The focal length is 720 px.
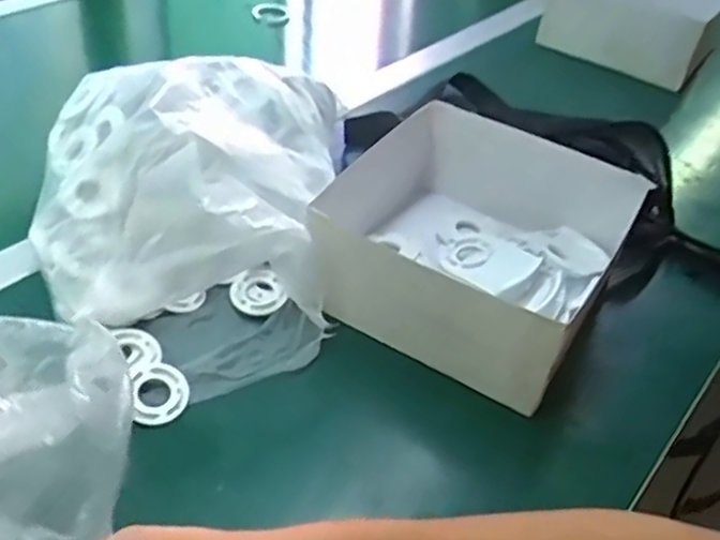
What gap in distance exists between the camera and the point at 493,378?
1.669 feet

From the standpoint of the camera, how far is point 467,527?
37.4 centimetres

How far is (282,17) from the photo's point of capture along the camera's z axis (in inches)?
40.82

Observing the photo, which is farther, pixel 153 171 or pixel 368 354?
pixel 368 354

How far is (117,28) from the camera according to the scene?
7.577ft

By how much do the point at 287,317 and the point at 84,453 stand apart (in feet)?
0.784

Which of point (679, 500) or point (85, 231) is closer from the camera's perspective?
point (85, 231)

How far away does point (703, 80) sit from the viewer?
3.266ft

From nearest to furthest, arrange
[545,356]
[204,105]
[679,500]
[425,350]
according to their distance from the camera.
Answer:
1. [545,356]
2. [425,350]
3. [204,105]
4. [679,500]

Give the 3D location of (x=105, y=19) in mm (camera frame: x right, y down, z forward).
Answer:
(-803, -790, 2265)

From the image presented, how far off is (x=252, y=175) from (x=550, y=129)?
375mm

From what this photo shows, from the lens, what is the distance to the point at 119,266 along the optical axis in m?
0.512

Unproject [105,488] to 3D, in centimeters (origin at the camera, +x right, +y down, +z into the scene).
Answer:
(-11.9, 10.2, 33.6)

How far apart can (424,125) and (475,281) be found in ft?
0.602

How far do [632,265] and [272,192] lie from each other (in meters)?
0.313

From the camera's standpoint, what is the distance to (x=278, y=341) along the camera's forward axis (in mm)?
538

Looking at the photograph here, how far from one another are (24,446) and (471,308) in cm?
28.0

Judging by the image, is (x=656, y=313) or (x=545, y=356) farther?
(x=656, y=313)

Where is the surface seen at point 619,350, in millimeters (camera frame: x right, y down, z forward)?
(204, 63, 563)

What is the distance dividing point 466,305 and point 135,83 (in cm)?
32.9

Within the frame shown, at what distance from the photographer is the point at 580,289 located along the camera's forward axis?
581mm

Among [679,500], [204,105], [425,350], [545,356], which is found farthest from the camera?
[679,500]

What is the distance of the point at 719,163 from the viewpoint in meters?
0.825
